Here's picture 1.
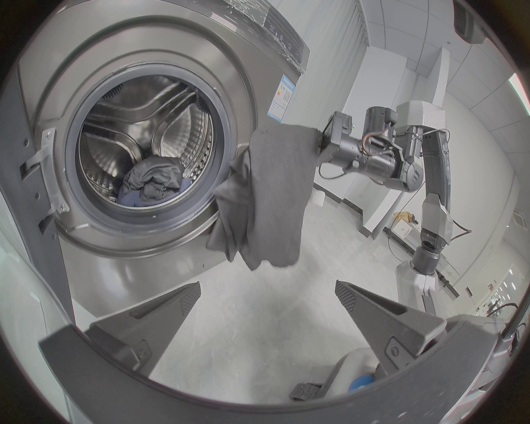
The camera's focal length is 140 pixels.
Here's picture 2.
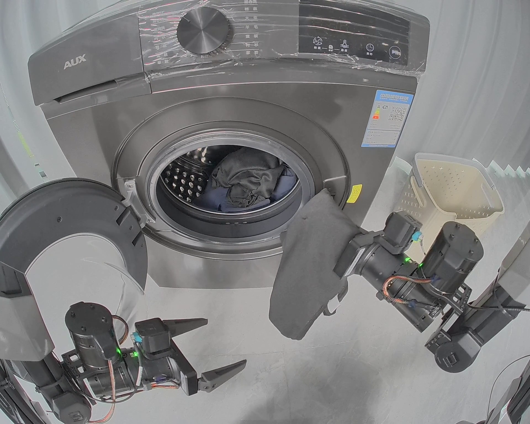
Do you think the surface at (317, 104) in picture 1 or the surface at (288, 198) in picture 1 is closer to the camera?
The surface at (288, 198) in picture 1.
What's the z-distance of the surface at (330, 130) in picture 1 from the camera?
Around 17.1 centimeters.
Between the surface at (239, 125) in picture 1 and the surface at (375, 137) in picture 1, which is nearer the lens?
The surface at (375, 137) in picture 1.
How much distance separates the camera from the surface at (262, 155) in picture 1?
Around 19.4 centimeters.
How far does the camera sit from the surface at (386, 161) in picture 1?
Around 18.8 centimeters.
